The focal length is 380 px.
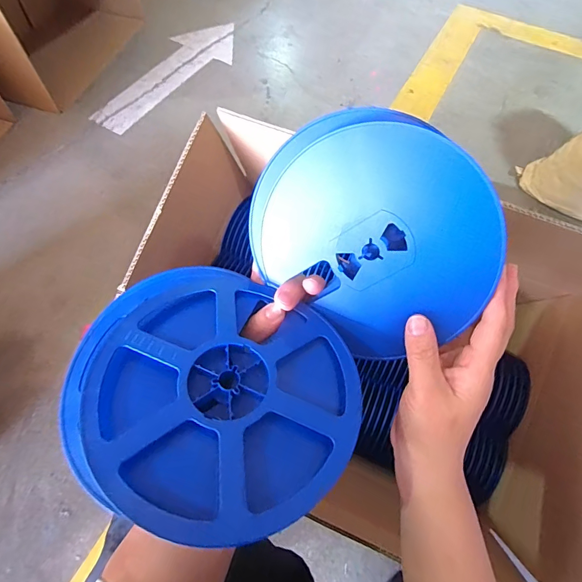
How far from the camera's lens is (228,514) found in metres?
0.204

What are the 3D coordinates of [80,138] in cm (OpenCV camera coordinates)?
(-69.8, -50.4, 124.5)

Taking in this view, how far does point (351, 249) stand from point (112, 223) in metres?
1.006

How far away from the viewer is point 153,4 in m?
1.550

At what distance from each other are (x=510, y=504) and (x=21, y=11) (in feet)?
7.271

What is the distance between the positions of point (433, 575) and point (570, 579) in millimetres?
324

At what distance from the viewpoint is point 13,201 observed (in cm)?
112.6

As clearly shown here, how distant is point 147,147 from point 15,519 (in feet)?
3.335

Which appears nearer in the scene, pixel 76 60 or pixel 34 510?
pixel 34 510

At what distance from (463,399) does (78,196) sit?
3.897ft

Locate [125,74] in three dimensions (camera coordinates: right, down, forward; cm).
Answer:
(-64.8, -84.8, 146.2)

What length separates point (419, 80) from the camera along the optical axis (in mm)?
1485

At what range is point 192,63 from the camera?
145.2 centimetres

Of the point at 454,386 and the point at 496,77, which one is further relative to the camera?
the point at 496,77

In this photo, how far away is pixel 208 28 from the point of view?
5.213 feet

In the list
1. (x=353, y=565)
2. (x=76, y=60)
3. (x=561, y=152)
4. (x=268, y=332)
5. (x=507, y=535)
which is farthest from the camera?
(x=76, y=60)

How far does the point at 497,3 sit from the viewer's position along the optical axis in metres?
1.961

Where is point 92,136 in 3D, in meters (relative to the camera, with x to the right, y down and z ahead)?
(-0.661, -0.515, 1.251)

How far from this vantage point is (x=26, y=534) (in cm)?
76.4

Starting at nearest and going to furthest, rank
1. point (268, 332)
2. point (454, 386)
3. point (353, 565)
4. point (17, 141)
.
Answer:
point (454, 386), point (268, 332), point (353, 565), point (17, 141)

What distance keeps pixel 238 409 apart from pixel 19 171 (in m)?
1.320

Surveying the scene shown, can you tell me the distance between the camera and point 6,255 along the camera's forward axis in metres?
1.042
